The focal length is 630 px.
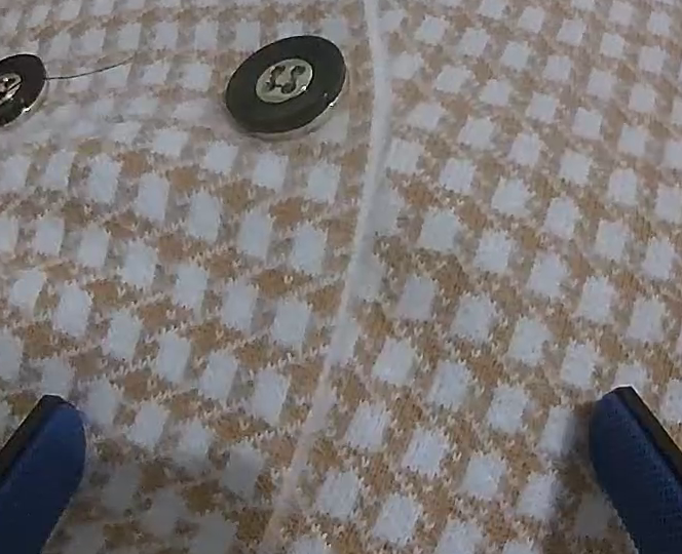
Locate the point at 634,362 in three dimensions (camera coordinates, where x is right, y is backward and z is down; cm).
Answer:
(5.2, -10.4, 1.6)

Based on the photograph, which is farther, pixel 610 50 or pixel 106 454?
pixel 610 50

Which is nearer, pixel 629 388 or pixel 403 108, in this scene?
pixel 629 388

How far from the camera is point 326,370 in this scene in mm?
106

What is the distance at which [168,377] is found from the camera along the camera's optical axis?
0.349 ft

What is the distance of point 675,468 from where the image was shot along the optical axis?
3.11 inches

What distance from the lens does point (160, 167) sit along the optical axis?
0.118m

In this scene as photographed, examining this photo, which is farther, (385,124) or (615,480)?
(385,124)

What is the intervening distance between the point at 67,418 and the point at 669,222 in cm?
11.5

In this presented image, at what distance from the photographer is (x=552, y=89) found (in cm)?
12.7

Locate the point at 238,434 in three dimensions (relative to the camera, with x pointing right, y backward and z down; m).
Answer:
(-0.017, -0.102, 0.026)

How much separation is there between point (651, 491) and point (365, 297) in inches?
2.27

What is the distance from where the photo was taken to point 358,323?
0.109 metres

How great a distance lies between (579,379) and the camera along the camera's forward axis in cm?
10.4

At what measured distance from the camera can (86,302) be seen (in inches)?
4.32

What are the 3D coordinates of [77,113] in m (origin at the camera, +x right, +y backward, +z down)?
(-0.059, -0.129, -0.036)

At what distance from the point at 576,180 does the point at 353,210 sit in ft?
0.144

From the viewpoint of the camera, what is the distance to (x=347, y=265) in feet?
0.367

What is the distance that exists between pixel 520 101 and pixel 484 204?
0.026 metres

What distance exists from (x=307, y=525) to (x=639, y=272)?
0.074m

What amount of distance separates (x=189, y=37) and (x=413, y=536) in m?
0.116
